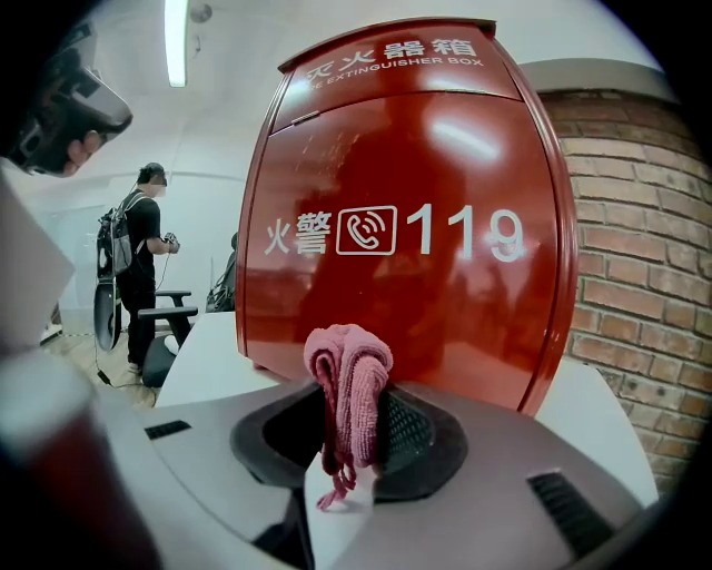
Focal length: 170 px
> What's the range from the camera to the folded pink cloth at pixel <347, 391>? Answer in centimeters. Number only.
7.8
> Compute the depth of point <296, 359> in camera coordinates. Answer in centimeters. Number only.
15.3
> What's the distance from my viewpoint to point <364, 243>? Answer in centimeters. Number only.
12.1
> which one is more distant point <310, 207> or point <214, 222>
point <214, 222>
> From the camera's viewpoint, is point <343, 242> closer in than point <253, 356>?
Yes.
